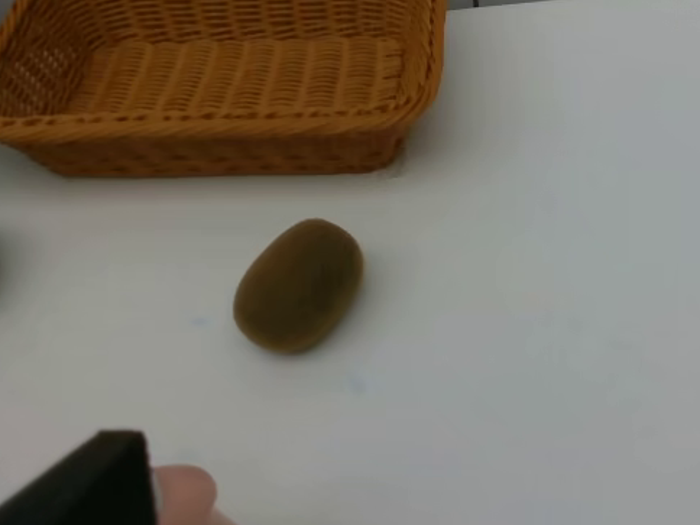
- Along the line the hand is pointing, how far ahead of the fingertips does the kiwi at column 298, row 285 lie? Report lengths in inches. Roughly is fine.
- About 12in
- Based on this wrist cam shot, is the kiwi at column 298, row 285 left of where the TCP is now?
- Yes
